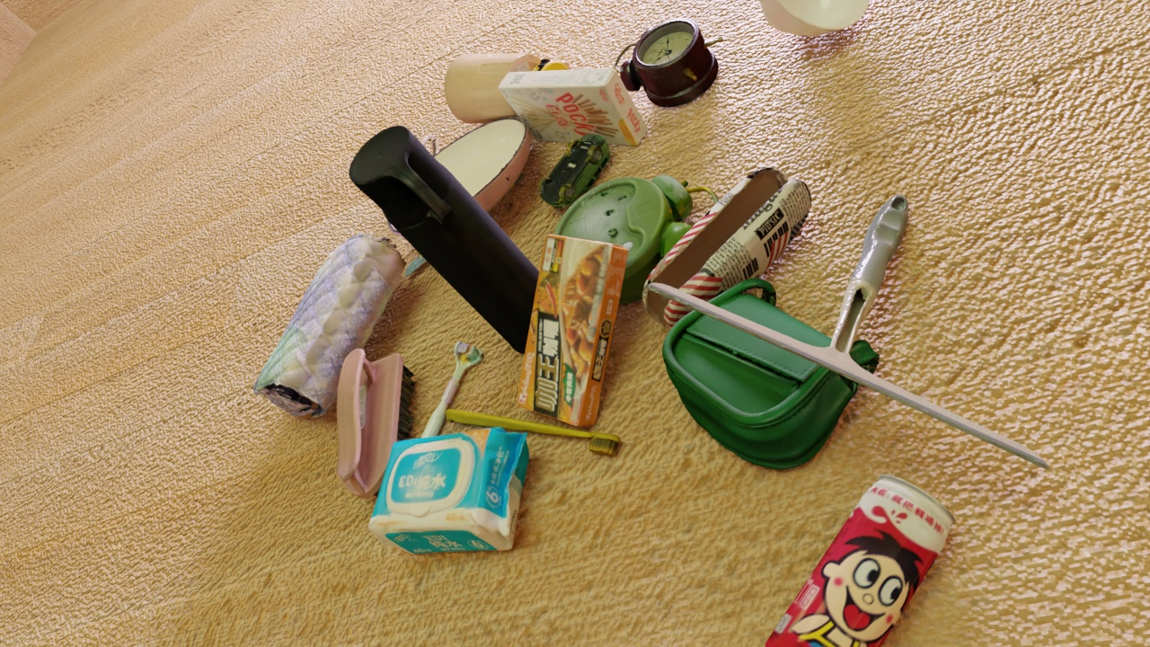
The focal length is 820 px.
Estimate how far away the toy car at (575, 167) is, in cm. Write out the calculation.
Opposite edges: (602, 137), (550, 205)
Actual size ≈ 9.0 cm
Apparent size = √((602 - 550)² + (205 - 137)²) = 86 px
Distance = focal length · actual size / apparent size = 820 · 9.0 / 86 = 85.8 cm
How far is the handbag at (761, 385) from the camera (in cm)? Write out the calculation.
Opposite edges: (685, 315), (825, 443)
Actual size ≈ 14.0 cm
Apparent size = √((825 - 685)² + (443 - 315)²) = 190 px
Distance = focal length · actual size / apparent size = 820 · 14.0 / 190 = 60.4 cm
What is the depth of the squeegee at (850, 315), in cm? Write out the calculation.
Opposite edges: (647, 285), (1047, 465)
Actual size ≈ 30.8 cm
Apparent size = √((1047 - 647)² + (465 - 285)²) = 439 px
Distance = focal length · actual size / apparent size = 820 · 30.8 / 439 = 57.5 cm
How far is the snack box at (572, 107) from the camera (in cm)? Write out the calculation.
Opposite edges: (498, 86), (646, 132)
Actual size ≈ 16.7 cm
Apparent size = √((646 - 498)² + (132 - 86)²) = 155 px
Distance = focal length · actual size / apparent size = 820 · 16.7 / 155 = 88.3 cm
